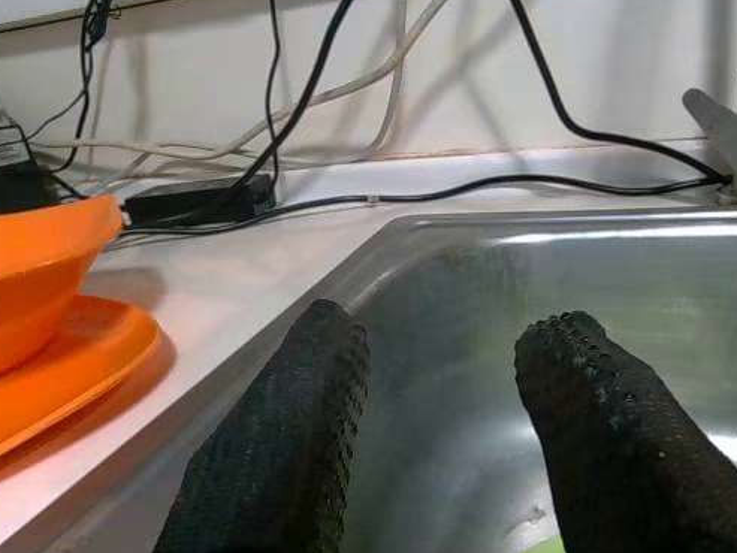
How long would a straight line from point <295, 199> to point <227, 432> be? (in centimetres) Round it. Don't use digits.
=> fifty-four centimetres
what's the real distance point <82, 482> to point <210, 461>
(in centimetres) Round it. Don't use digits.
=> nineteen centimetres
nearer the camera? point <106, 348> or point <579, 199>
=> point <106, 348>
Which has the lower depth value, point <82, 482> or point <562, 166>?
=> point <82, 482>
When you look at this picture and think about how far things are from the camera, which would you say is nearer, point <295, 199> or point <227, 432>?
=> point <227, 432>
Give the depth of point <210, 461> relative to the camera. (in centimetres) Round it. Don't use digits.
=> six centimetres
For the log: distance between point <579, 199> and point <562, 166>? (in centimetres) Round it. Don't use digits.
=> four centimetres
